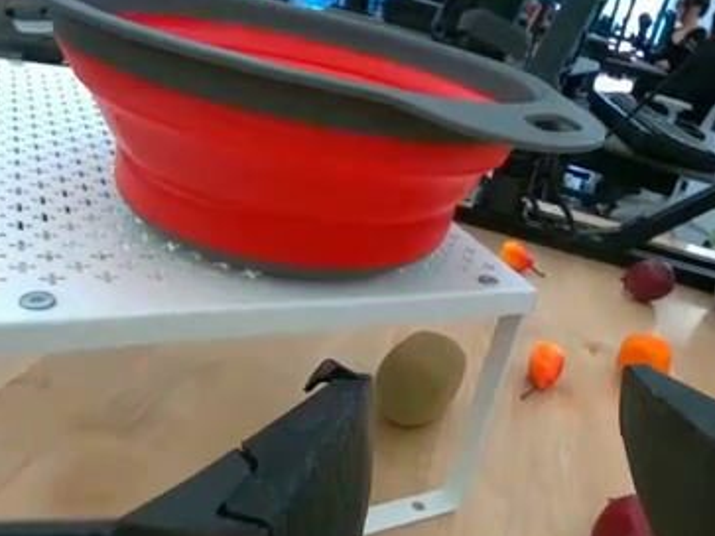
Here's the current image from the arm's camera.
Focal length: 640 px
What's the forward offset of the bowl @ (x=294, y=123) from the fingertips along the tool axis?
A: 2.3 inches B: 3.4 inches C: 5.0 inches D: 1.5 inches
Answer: B
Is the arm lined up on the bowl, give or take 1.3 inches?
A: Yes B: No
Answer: B
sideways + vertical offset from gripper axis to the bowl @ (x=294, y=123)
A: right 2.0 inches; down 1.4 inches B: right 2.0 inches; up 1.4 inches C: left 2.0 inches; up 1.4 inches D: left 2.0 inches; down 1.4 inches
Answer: C
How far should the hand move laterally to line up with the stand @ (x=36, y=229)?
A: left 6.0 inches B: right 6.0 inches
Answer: A
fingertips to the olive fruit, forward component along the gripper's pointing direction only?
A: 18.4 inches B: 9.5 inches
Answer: B
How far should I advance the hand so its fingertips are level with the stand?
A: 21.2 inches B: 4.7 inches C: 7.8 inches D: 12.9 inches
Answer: B
